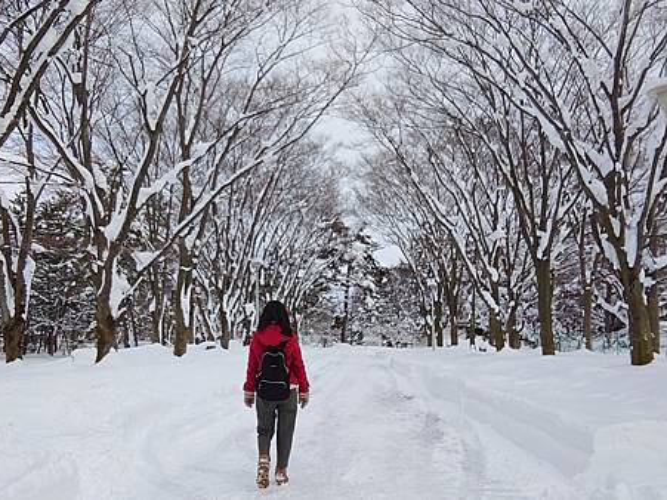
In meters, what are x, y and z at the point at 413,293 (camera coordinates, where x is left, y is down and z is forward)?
(-7.19, 3.96, 56.55)

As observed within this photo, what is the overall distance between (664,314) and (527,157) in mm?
23454

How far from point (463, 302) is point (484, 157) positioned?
81.2 ft

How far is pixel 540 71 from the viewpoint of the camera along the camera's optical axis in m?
12.4

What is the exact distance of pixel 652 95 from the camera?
841 cm

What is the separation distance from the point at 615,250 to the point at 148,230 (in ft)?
51.5

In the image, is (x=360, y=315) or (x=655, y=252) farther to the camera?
(x=360, y=315)

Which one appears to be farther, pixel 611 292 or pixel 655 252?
pixel 611 292

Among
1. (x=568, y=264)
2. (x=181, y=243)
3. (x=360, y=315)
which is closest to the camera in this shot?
(x=181, y=243)

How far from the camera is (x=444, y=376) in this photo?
13776mm

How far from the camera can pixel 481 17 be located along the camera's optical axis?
10.4m

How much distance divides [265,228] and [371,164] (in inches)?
197

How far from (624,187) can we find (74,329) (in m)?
38.2

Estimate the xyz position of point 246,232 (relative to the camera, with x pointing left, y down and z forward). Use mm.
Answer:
(3234, -628, 22719)

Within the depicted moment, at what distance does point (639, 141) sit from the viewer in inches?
587

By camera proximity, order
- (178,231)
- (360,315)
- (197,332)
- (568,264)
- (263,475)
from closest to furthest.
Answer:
(263,475), (178,231), (568,264), (197,332), (360,315)

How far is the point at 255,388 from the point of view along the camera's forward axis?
537 centimetres

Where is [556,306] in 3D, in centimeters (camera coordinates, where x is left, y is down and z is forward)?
(-1434, 367, 4080)

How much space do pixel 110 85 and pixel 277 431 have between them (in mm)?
11697

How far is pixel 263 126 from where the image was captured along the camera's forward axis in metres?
17.3

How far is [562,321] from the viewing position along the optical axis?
4185 centimetres

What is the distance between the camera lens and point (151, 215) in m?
20.7

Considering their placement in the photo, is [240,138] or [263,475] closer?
[263,475]
